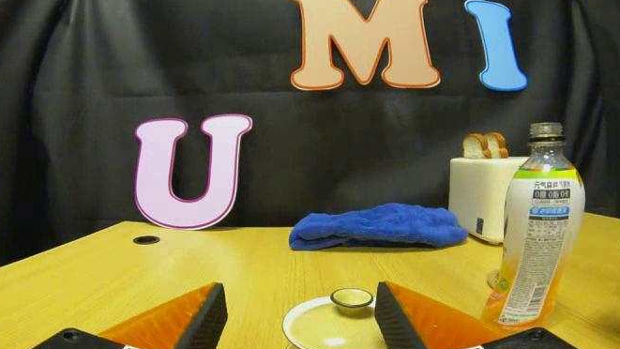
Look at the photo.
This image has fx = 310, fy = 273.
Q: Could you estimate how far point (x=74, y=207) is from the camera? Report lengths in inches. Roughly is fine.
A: About 21 inches.
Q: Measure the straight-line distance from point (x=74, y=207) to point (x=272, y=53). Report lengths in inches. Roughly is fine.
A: Close to 25 inches.
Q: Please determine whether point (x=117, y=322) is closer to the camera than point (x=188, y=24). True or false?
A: True
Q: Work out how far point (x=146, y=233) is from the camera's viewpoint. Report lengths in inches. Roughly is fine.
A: 22 inches.
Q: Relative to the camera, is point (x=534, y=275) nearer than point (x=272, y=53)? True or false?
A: True
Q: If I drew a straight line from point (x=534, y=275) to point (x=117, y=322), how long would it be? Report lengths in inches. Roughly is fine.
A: approx 13 inches
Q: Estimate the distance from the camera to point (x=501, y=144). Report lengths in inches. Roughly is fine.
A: Roughly 18 inches.
